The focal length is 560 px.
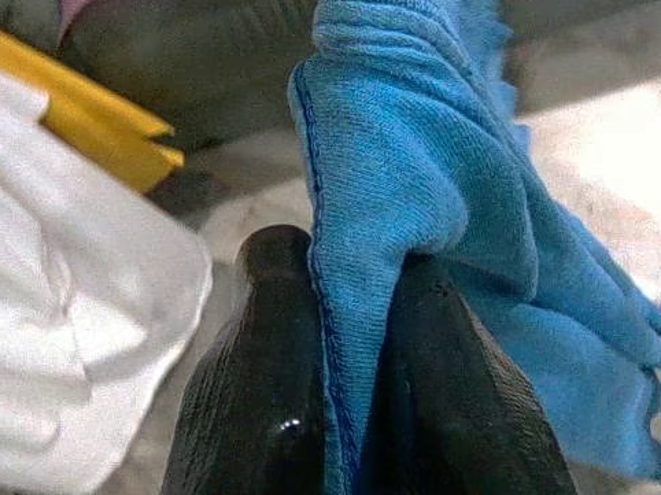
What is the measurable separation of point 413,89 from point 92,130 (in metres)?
0.736

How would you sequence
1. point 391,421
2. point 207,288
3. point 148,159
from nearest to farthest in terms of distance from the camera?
point 391,421, point 148,159, point 207,288

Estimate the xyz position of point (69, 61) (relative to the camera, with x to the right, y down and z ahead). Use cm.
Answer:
(-38.4, -27.4, 77.3)

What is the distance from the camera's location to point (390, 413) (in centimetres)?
6.9

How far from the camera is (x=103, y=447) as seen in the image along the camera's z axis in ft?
2.704

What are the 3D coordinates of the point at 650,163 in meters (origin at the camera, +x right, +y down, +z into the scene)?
(0.485, -0.128, 0.854)

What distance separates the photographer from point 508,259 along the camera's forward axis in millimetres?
114

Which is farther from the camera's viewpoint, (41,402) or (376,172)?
(41,402)

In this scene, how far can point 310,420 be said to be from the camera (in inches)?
2.31

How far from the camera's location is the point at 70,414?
765 millimetres

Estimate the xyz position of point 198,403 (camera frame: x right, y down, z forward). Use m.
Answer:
(-0.015, 0.017, 0.061)

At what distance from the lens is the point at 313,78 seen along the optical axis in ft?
0.287

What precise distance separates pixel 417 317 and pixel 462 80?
0.046 m

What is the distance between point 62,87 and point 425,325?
29.04 inches

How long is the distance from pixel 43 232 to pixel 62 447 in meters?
0.319

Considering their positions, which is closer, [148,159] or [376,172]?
[376,172]

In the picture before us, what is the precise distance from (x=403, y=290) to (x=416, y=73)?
0.114 ft

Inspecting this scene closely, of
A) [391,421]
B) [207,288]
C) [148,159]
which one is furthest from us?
[207,288]

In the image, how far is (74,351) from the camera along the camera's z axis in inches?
28.84

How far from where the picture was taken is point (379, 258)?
74mm

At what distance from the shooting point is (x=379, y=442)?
0.230 feet

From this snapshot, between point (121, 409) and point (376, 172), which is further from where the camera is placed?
point (121, 409)

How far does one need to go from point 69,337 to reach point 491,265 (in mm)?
734
